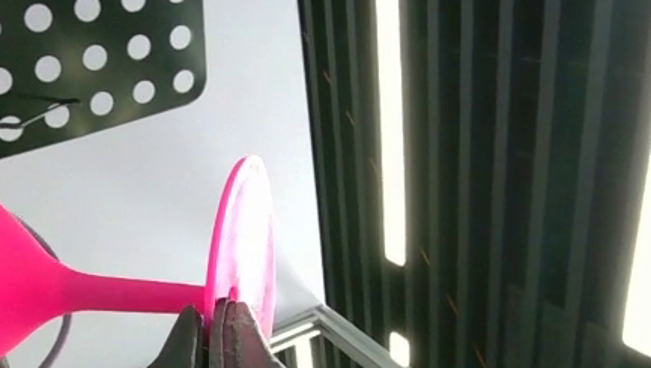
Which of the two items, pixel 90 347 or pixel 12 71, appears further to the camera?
pixel 90 347

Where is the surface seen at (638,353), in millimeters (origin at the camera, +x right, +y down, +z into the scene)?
(958, 533, 2159)

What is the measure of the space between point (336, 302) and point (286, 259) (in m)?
2.744

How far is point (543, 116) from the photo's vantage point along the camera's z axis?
212.9 centimetres

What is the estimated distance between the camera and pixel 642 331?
6.747ft

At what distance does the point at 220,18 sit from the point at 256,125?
15.6 centimetres

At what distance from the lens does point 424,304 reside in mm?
3010

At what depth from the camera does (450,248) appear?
2.735 meters

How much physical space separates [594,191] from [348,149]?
125.7 cm

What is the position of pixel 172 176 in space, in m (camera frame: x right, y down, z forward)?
(-0.208, -0.010, 0.861)

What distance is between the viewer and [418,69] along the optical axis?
8.419ft

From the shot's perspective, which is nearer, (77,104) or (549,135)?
(77,104)

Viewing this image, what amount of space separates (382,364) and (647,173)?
48.13 inches

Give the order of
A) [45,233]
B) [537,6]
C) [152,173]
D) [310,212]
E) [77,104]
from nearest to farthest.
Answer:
[77,104] < [45,233] < [152,173] < [310,212] < [537,6]

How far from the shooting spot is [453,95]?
2442mm

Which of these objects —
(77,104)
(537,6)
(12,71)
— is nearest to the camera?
(12,71)

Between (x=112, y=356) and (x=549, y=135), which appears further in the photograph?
(x=549, y=135)

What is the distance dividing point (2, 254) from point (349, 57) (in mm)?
2786

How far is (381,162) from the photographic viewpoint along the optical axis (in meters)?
2.928

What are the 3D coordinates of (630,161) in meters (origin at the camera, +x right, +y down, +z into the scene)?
(0.876, -0.060, 2.070)

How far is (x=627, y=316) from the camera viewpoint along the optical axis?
2072mm

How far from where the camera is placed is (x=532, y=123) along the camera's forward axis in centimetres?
224.6

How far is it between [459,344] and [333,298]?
0.980 meters
